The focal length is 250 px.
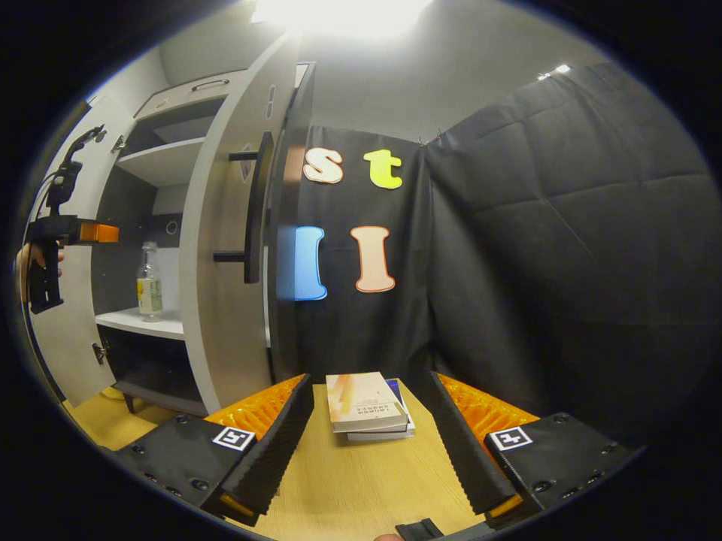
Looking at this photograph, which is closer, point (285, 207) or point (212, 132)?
point (212, 132)

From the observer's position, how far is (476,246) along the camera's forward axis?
80.8 cm

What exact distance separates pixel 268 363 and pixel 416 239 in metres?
0.863

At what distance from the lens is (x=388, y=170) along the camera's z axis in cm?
107.3

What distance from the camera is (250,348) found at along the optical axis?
10.24 inches

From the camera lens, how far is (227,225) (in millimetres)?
187

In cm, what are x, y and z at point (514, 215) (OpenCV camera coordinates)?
(50.2, -21.0, 64.7)

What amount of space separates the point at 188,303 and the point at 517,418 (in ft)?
0.677

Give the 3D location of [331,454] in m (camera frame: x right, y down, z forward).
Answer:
(-0.072, 0.464, 0.374)

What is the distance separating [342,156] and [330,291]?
0.709m

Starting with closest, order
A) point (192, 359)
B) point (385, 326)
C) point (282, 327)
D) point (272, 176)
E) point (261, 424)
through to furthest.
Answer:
point (261, 424)
point (192, 359)
point (272, 176)
point (282, 327)
point (385, 326)

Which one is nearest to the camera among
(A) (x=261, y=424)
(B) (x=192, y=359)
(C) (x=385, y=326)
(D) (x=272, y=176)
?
(A) (x=261, y=424)

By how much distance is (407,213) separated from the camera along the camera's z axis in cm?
106.4

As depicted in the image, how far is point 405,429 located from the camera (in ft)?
1.439

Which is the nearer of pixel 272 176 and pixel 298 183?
pixel 272 176

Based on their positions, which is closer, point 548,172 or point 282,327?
point 282,327

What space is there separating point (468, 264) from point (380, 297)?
37.8 cm

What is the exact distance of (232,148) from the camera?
16.2 centimetres

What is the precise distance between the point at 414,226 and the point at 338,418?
35.93 inches

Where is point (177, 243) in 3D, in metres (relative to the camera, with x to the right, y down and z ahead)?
(-0.545, -0.096, 0.550)

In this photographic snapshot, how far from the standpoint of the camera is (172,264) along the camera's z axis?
547mm

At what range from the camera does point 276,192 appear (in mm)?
366

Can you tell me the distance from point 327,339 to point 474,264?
63.3 cm
